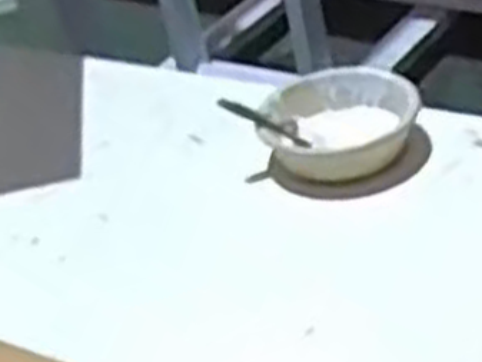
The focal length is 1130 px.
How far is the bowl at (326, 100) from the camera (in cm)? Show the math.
Edges: (258, 108), (420, 108)
Real size: about 20.3 cm
Apparent size = 420 - 258 = 162 px
Distance = focal length * real size / apparent size = 1130 * 20.3 / 162 = 141.6 cm
